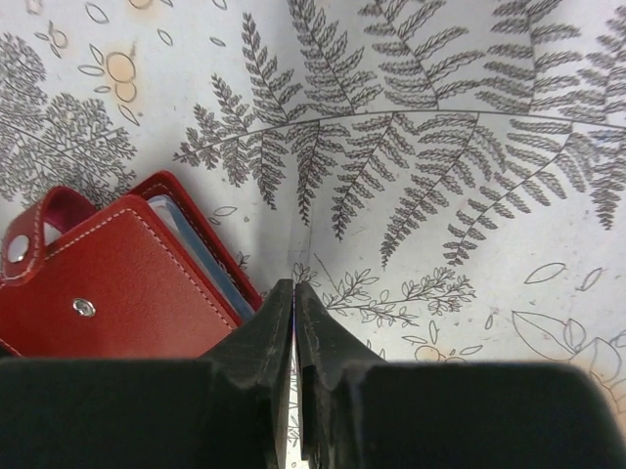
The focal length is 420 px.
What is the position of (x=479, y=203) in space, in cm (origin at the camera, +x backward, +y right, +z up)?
(-13.4, 5.2, 1.0)

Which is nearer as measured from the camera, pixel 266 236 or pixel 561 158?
pixel 561 158

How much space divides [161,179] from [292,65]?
0.06m

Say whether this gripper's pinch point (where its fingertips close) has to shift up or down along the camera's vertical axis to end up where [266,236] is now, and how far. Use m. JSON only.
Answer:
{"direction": "up", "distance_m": 0.019}

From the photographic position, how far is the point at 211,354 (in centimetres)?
8.3

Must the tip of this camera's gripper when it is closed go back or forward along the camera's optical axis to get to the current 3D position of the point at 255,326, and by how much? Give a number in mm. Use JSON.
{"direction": "back", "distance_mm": 49}

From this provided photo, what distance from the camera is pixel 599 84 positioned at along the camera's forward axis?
0.12m

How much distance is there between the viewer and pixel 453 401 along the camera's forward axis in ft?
0.10

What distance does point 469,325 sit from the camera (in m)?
0.15

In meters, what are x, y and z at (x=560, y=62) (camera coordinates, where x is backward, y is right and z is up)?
(-0.116, 0.067, 0.046)

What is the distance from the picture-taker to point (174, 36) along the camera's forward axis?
134 millimetres

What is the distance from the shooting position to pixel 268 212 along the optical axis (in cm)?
15.0

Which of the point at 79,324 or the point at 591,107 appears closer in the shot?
the point at 591,107

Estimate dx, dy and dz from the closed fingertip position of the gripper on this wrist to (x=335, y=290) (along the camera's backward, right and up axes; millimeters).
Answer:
(-6, 15, -1)

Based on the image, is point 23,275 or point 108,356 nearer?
point 23,275

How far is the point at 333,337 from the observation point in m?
0.09

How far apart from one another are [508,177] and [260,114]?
7.9 centimetres

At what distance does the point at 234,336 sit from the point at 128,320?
74mm

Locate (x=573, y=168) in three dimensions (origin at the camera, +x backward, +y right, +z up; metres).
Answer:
(-0.125, 0.075, 0.019)

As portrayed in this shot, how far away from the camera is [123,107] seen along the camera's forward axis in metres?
0.15

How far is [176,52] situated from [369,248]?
9.1 centimetres

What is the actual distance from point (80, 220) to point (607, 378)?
0.637 ft

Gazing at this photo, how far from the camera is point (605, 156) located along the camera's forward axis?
4.81 inches

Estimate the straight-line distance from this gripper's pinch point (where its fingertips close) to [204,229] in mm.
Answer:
39

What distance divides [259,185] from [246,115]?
0.077 ft
